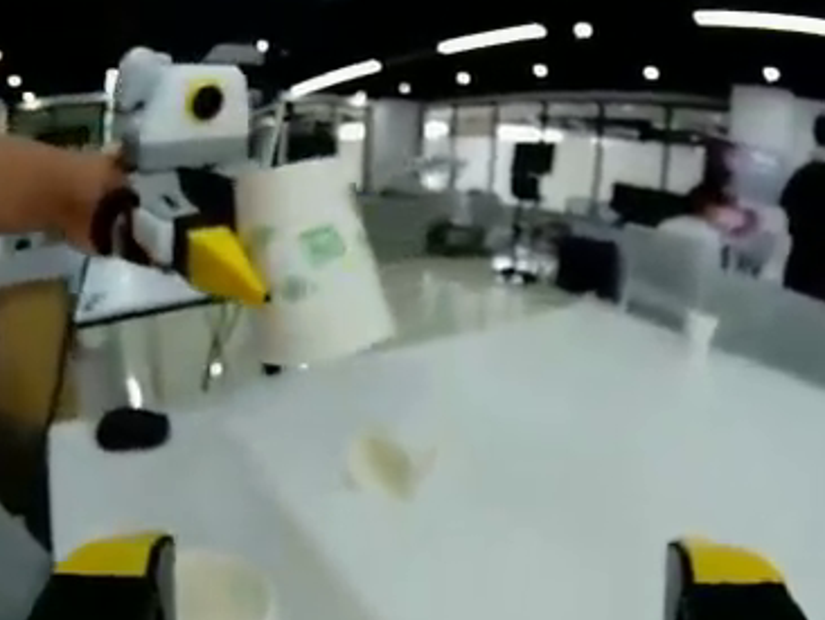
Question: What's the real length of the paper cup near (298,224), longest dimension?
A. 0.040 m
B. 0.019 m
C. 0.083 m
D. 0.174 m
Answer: C

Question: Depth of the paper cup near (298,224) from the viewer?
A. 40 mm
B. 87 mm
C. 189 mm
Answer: C

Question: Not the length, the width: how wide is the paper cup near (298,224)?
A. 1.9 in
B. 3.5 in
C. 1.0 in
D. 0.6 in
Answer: A

